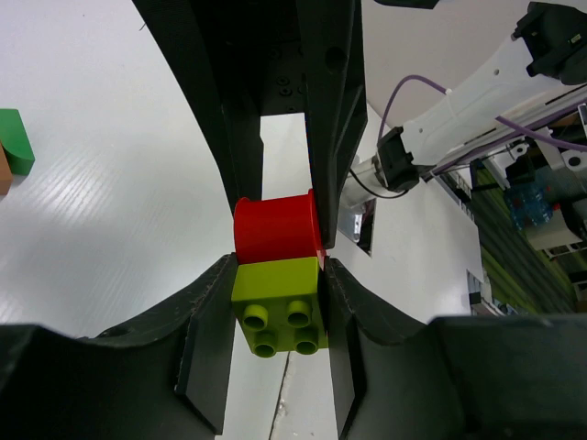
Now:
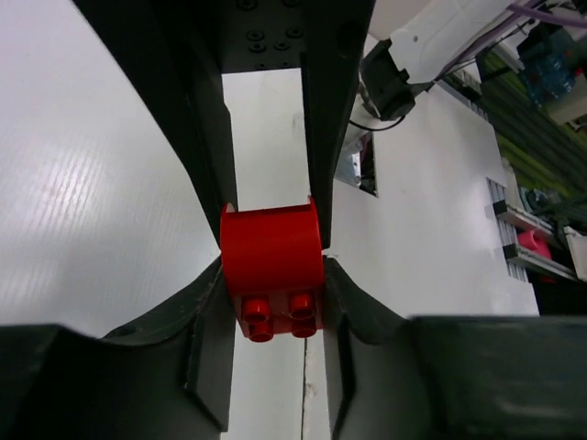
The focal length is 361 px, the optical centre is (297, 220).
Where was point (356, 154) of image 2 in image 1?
[359, 215]
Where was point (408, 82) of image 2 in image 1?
[412, 162]
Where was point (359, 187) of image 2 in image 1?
[357, 243]
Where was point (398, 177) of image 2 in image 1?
[391, 245]
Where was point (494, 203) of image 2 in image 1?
[470, 294]
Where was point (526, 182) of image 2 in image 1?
[500, 296]
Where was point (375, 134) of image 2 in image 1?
[378, 203]
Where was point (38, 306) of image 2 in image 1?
[78, 259]
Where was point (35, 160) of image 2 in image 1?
[107, 143]
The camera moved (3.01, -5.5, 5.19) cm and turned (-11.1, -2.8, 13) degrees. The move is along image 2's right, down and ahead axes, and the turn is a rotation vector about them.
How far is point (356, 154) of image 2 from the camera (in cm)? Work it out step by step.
In image 1: (359, 215)
Lens distortion: small
Without the rotation = (359, 215) rotated by (11.1, 2.8, -13) degrees = (368, 128)
Parallax in y = 128 − 154 = -26 px
Pixels from centre = 128 − 220 = -92 px
Depth = (focal length × move down − pixels from centre × move ahead) / parallax = (361 × (-5.5) − (-92) × 5.19) / (-26) = (-1985.5 − (-477.48)) / (-26) = -1508.02 / (-26) = 58.0 cm
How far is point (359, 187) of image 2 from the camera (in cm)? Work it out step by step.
In image 1: (357, 243)
Lens distortion: small
Without the rotation = (357, 243) rotated by (11.1, 2.8, -13) degrees = (372, 157)
Parallax in y = 157 − 187 = -30 px
Pixels from centre = 157 − 220 = -63 px
Depth = (focal length × move down − pixels from centre × move ahead) / parallax = (361 × (-5.5) − (-63) × 5.19) / (-30) = (-1985.5 − (-326.97)) / (-30) = -1658.53 / (-30) = 55.3 cm
